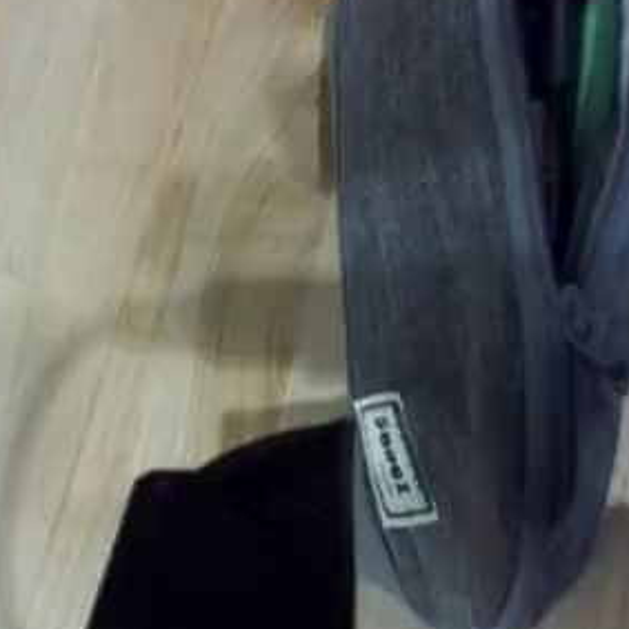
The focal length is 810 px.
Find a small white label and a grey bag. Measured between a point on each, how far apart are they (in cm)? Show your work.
Small white label: at (405, 505), depth ≈ 21.7 cm
Grey bag: at (494, 327), depth ≈ 19.9 cm
Offset in the image plane ≈ 5.1 cm
Depth offset = 21.7 - 19.9 = 1.8 cm
Distance = √(offset in the image plane² + depth offset²) = √(5.1² + 1.8²) = 5.4 cm
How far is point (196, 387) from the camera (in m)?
0.27
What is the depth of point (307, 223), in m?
0.28
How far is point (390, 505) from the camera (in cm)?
22.1
